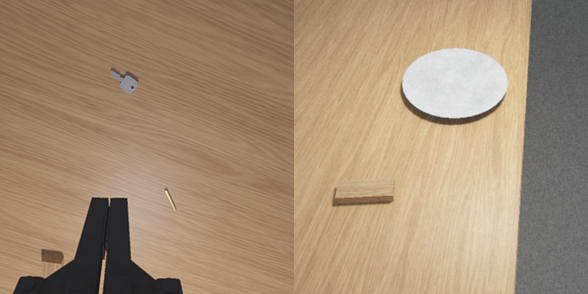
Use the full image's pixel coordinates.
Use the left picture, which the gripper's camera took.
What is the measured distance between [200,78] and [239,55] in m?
0.05

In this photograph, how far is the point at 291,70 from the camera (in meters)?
0.35

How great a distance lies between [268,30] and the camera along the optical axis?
1.092ft

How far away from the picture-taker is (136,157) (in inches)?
16.42

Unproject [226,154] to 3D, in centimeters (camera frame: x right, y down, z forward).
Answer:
(11.5, 1.1, 41.3)

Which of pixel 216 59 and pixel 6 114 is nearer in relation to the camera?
pixel 216 59

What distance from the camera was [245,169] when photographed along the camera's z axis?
425mm

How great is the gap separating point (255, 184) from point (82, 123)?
0.27 m

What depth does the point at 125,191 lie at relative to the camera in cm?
44.7

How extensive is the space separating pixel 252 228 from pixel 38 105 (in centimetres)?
39.1

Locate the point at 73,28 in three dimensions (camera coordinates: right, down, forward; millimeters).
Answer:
(-88, -140, 331)

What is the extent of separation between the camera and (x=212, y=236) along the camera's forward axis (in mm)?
492

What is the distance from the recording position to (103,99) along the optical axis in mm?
374

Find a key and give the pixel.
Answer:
(125, 82)

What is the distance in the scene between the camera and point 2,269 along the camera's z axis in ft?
1.79

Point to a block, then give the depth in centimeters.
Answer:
[50, 264], 50.7 centimeters

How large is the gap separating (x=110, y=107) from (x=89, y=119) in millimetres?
35
